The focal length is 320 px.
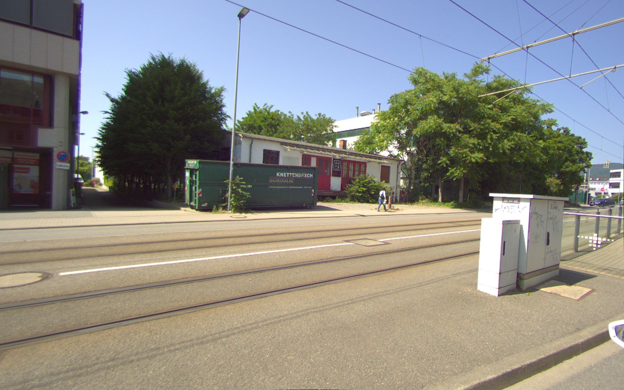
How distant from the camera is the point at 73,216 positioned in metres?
11.5

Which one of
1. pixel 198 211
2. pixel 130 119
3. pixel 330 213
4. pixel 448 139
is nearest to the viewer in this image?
pixel 198 211

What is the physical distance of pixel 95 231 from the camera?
874 cm

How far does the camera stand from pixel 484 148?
25.3m

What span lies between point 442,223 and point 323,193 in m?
12.9

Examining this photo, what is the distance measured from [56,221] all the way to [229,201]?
6779 millimetres

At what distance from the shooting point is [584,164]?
153ft

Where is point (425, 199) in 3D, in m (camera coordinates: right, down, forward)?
(11.27, 0.19, 32.46)

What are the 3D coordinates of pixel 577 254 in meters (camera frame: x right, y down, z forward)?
(6.14, 1.29, 7.48)

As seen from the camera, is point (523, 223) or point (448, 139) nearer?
point (523, 223)

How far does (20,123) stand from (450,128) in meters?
26.9

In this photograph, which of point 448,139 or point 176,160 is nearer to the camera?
point 176,160

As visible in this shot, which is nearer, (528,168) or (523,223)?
(523,223)

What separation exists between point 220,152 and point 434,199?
21044 millimetres

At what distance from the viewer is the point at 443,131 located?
90.1ft

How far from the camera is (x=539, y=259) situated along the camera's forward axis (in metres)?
5.10

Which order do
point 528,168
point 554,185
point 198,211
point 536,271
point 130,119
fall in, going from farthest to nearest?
1. point 554,185
2. point 528,168
3. point 130,119
4. point 198,211
5. point 536,271

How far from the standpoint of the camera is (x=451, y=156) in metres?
30.3

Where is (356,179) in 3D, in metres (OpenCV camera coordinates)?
(3.57, -1.43, 27.27)

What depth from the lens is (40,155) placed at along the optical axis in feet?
68.3

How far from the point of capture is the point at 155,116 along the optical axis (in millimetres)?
19314

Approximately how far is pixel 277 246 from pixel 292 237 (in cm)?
127

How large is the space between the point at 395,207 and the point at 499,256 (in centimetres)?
1849
